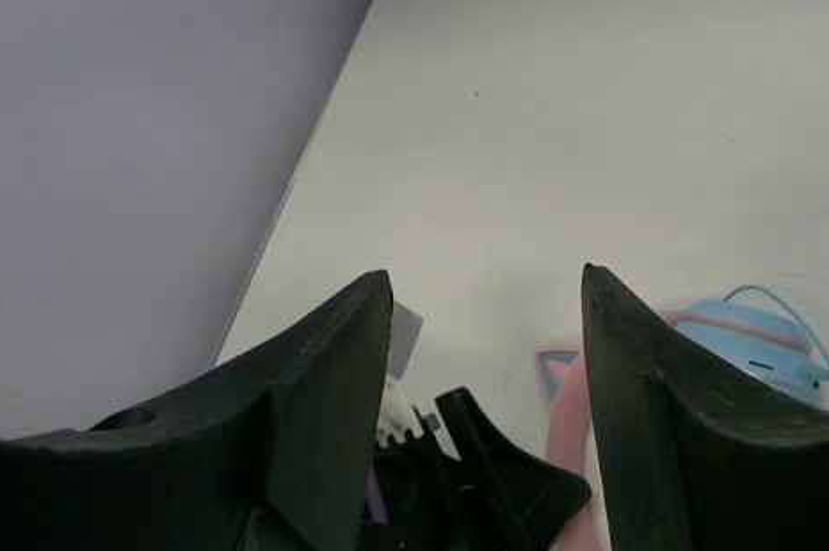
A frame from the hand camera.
If depth keying removed only the more distant of the light blue ear cup seen at column 762, row 343 and the cat ear seen at column 555, row 358, would the cat ear seen at column 555, row 358 stay in the picture? -> No
Would a small pan to the right move the light blue ear cup seen at column 762, row 343 closer to the edge of the picture? -> No
Which direction, left or right, must x grow across the image so that the light blue ear cup seen at column 762, row 343 gets a larger x than the cat ear seen at column 555, row 358? -> Right
If a function returns true when its first argument is farther from the camera, does `check(the light blue ear cup seen at column 762, row 343, the cat ear seen at column 555, row 358)` return true? -> No
